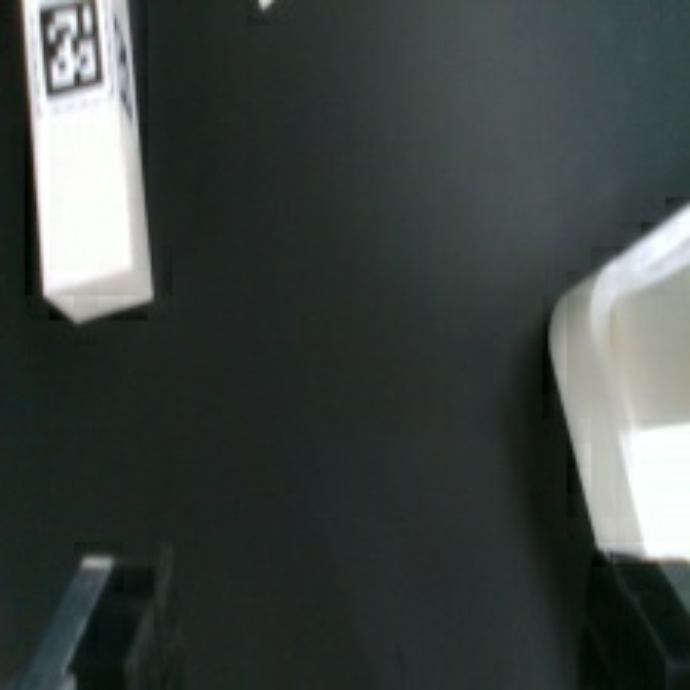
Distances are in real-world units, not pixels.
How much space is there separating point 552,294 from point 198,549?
0.569 feet

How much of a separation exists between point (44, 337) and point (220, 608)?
95 millimetres

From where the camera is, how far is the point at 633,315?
218 millimetres

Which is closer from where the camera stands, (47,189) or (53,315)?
(47,189)

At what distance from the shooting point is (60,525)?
7.62 inches

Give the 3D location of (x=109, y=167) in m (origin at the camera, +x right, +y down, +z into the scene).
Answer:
(-0.087, -0.035, 0.177)

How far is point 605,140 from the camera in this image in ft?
0.802

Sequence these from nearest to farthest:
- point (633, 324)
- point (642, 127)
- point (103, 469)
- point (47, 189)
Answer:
point (47, 189), point (103, 469), point (633, 324), point (642, 127)

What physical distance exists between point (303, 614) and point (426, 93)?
145 mm

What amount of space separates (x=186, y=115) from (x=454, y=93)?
12.4 centimetres

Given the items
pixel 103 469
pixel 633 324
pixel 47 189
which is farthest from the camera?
pixel 633 324

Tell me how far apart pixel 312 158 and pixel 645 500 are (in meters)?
0.168

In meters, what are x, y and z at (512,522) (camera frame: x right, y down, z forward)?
(0.073, 0.046, 0.220)

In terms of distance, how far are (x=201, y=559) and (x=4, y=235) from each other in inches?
4.33

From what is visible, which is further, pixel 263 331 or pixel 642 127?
pixel 642 127

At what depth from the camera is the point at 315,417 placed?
212mm

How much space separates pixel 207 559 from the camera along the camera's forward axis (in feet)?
0.657

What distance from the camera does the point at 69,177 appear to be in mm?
175

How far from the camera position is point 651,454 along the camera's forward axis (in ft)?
0.742

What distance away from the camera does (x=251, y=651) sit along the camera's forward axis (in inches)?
7.85

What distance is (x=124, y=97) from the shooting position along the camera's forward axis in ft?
0.620

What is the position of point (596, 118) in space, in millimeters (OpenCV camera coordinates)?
(123, -62, 245)
